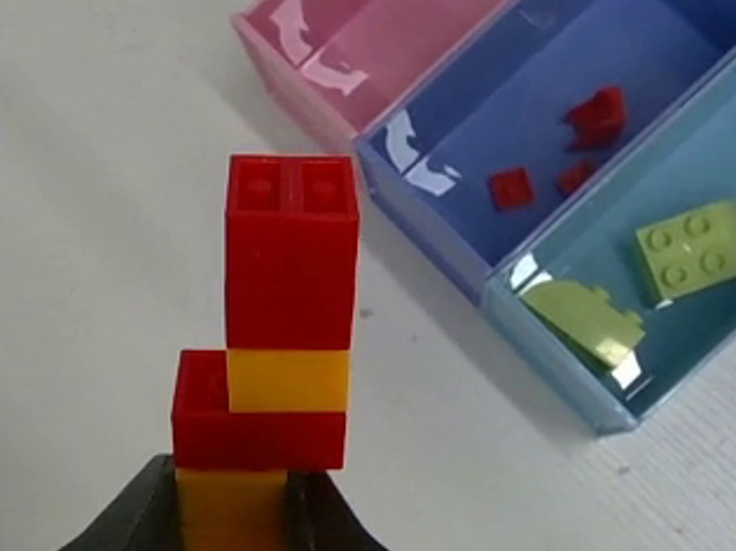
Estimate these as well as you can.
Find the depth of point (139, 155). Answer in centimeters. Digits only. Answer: 44.8
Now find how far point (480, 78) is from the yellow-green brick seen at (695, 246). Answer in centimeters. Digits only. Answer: 11.3
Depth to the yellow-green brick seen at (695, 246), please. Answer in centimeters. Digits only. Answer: 39.1
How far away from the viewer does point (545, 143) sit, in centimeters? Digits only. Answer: 42.7
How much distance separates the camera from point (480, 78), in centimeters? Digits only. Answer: 40.8
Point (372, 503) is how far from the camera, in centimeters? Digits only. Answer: 40.2
